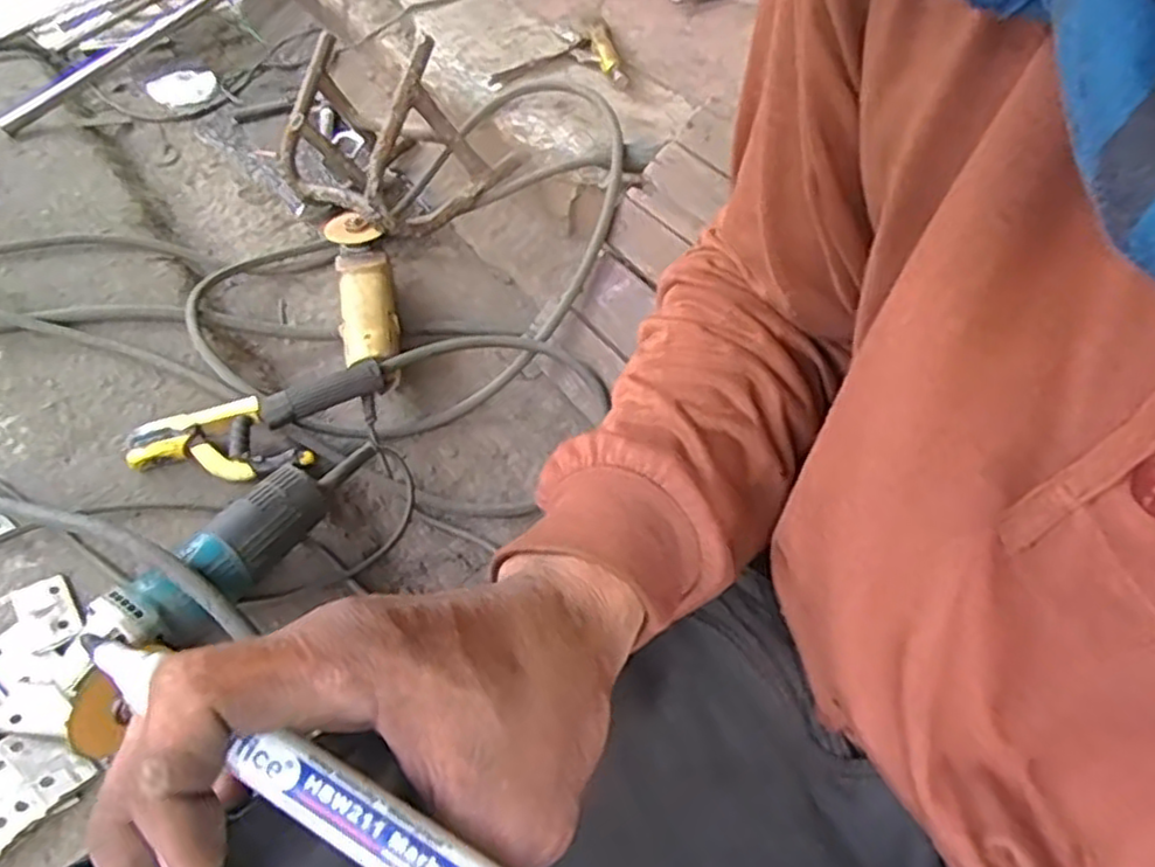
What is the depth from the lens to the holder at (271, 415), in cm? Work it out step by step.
Edges: (124, 458), (387, 381)
Physical size parallel to the image plane: about 26.5 cm
Size in pixels = sqrt((387 - 124)^2 + (458 - 381)^2) = 274 px
Focal length: about 790 px
Depth = focal length * physical size / size in pixels = 790 * 26.5 / 274 = 76.4 cm
